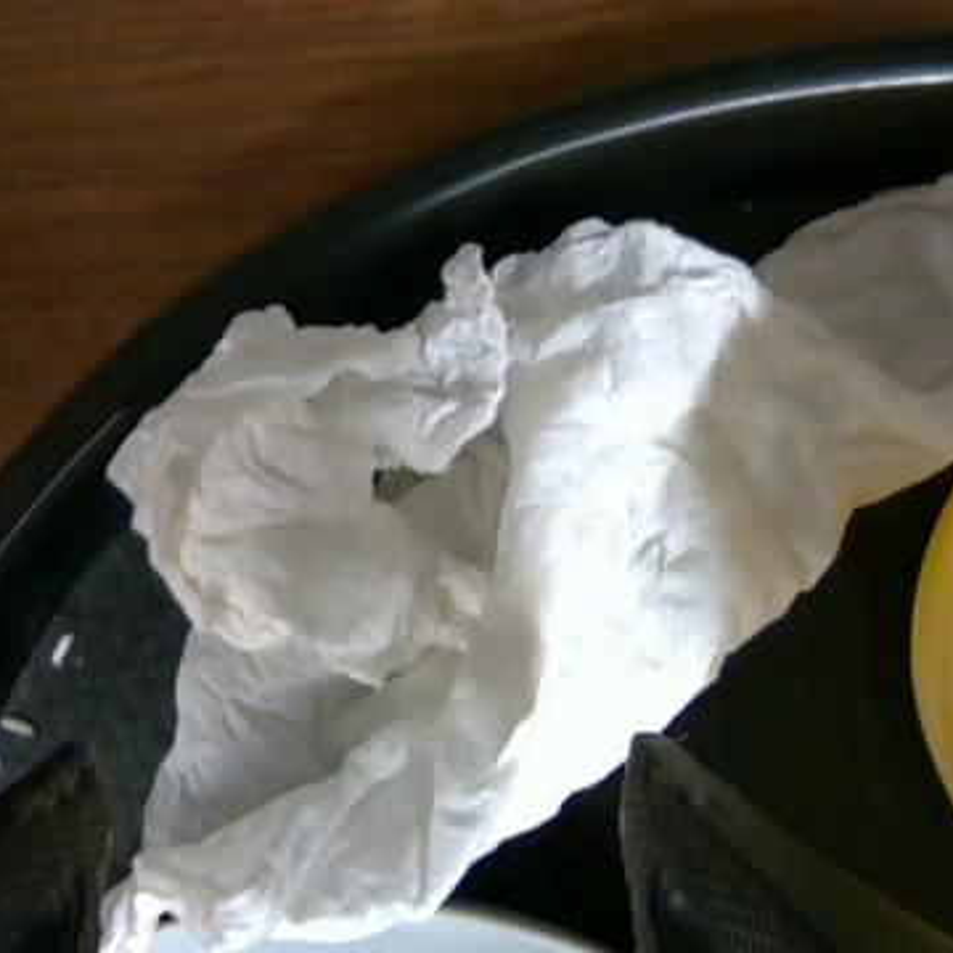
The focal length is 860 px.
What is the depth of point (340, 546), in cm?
11.8
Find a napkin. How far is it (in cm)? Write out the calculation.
Location: (557, 557)
Opposite edges: (402, 327), (704, 688)
Size in the image = √((704 - 402)² + (688 - 327)²) = 471 px
Real size ≈ 6.4 cm
Distance = focal length · real size / size in the image = 860 · 6.4 / 471 = 11.7 cm
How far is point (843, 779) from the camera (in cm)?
14.0
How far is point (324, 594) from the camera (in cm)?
11.7
